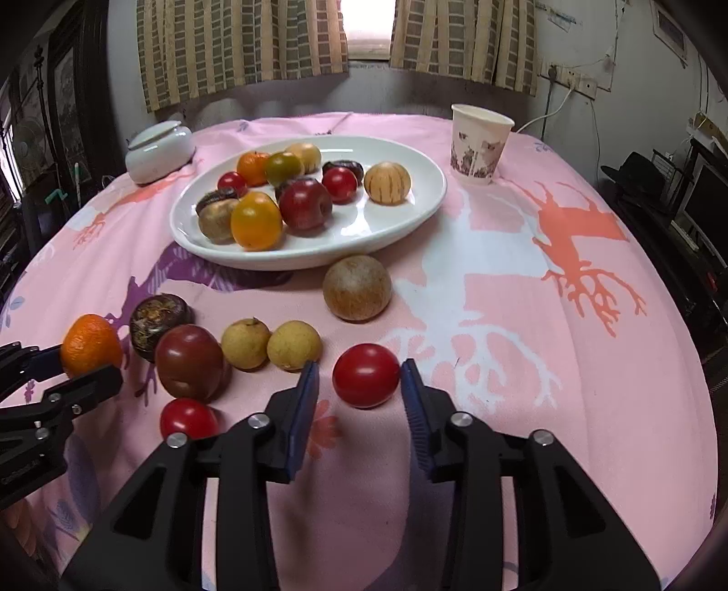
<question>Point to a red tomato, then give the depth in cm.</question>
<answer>x=366, y=375, 12 centimetres</answer>
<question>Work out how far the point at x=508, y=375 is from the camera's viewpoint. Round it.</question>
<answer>13 centimetres</answer>
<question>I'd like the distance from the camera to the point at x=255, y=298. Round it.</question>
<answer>18 centimetres</answer>
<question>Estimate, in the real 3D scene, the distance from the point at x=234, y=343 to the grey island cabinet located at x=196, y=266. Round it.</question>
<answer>Grey island cabinet not found</answer>
